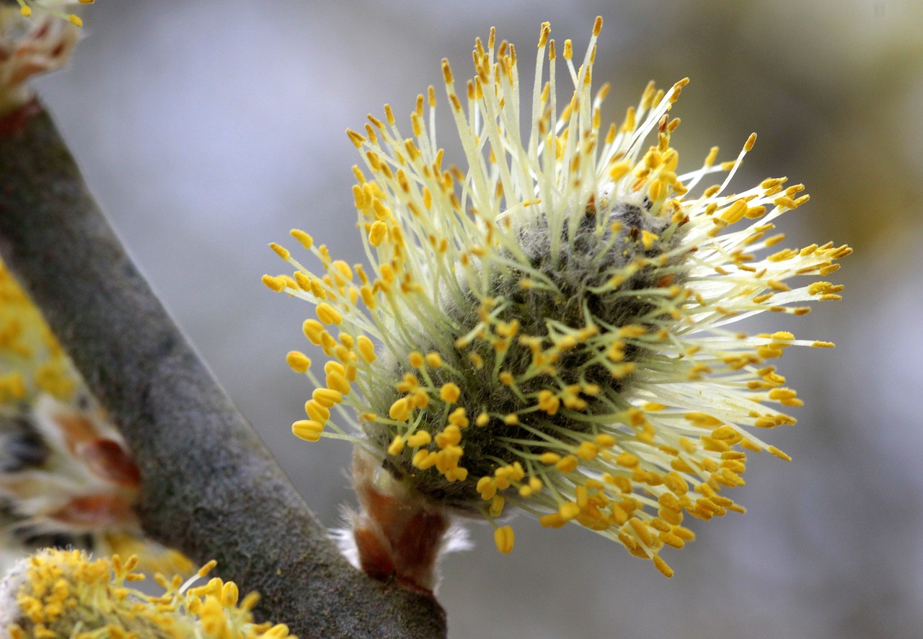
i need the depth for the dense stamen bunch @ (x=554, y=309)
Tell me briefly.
5.4 centimetres.
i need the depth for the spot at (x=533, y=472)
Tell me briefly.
5.4 centimetres.
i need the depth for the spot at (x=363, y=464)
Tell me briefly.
5.8 centimetres.
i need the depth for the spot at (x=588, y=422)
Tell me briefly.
5.4 centimetres.
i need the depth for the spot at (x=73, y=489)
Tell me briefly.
6.4 centimetres.
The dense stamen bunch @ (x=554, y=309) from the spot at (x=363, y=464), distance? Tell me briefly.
Around 1.1 centimetres.
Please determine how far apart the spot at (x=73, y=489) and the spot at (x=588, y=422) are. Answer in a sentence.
That's roughly 2.6 centimetres.
